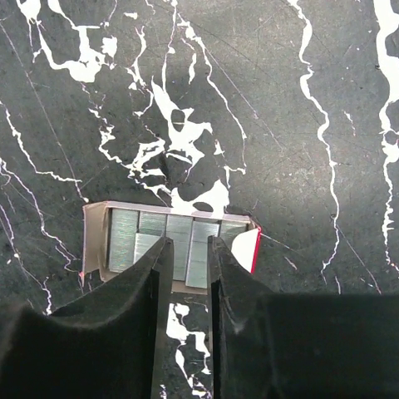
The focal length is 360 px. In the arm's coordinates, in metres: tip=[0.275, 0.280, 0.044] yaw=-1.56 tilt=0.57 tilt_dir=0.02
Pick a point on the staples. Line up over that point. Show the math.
Staples: at (125, 236)
Going straight down, the gripper lands at: (189, 227)
Offset right in the image ≈ -0.031 m
Offset up in the image ≈ -0.005 m
Image right, in the arm's axes = (cos(yaw), sin(yaw)) = (cos(-1.56), sin(-1.56)) = (0.011, -1.000)
Image up, in the arm's axes = (-sin(yaw), cos(yaw)) = (1.000, 0.011)
Move = offset right × image right + offset up × image up = -0.031 × (0.011, -1.000) + (-0.005) × (1.000, 0.011) = (-0.005, 0.031) m
Goal = tip + move = (0.275, 0.280) + (-0.005, 0.031) = (0.270, 0.311) m
Distance to move = √((-0.005)² + 0.031²) = 0.031 m
Lined up already (within 0.02 m)? 0.031 ≥ 0.02, so no
